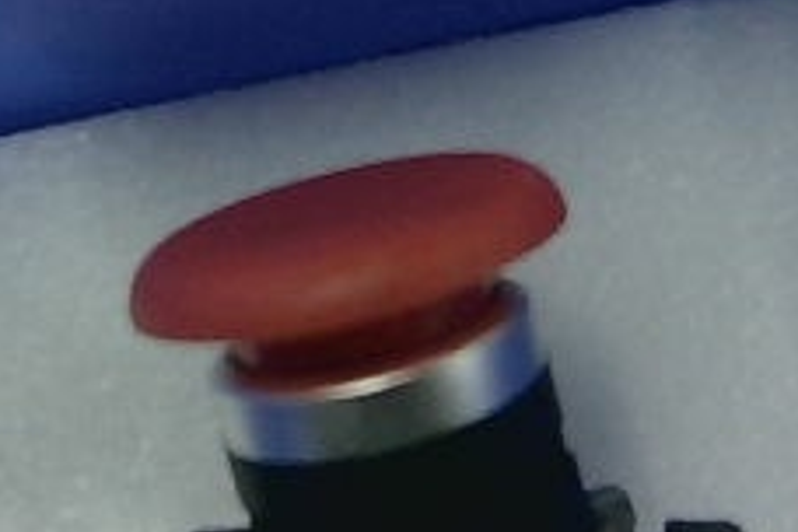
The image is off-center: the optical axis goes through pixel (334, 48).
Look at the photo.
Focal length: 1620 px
Taking the camera as the origin, where is the red button? Express it as x, y, z in inches along x right, y down, z forward.
=> (0.1, 0.7, 5.4)
